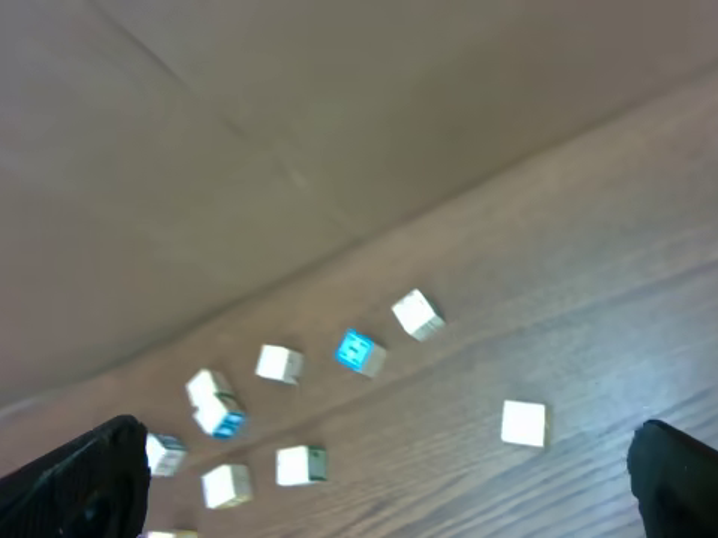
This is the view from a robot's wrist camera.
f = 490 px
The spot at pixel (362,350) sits 17.7 inches from the camera.
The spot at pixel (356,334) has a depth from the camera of 18.1 inches.
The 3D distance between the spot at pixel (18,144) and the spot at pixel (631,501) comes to 19.7 inches.
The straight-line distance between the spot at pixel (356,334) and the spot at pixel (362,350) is 0.7 inches.
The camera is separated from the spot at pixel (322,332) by 20.5 inches.
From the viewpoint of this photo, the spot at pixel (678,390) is 13.2 inches away.
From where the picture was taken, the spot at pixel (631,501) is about 12.8 inches away.
